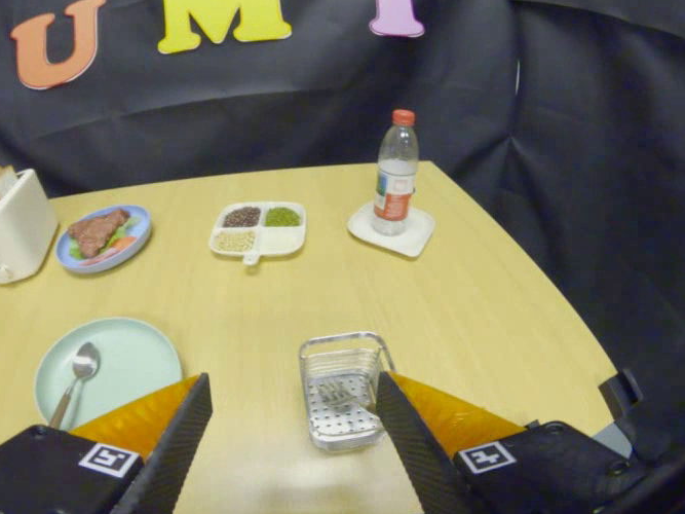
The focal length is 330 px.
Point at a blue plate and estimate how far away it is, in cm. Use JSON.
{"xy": [99, 263], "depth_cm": 47.6}
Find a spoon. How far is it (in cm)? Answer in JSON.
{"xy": [89, 356], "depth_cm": 33.5}
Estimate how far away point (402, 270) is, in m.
0.477
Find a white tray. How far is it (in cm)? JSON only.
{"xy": [276, 241], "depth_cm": 53.7}
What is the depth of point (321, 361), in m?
0.291
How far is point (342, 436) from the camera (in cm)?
22.1
